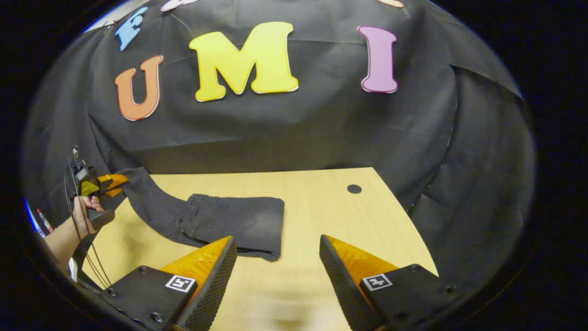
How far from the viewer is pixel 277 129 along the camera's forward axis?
1.946 feet

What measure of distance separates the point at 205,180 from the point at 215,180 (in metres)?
0.044

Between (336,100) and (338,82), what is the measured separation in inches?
2.85

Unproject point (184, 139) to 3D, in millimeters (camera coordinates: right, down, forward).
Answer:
(-437, -124, 592)

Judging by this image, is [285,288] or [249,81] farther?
[249,81]

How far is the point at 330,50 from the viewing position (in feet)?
1.482

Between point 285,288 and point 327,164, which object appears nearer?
point 285,288

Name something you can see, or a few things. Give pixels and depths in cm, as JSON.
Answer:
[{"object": "wooden table", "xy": [319, 224], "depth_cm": 45.6}]

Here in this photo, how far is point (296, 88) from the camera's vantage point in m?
0.518

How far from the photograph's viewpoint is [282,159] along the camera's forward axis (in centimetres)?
67.3

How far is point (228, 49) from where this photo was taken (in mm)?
437

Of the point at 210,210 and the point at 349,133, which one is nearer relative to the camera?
the point at 210,210

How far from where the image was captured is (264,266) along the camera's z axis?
336 mm

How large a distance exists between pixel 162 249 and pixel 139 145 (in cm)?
60.9

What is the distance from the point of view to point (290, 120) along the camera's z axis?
1.887ft

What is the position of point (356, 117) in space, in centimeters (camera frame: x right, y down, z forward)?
(23.0, -19.5, 57.9)

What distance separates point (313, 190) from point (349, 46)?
597 millimetres

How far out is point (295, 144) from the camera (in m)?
0.632
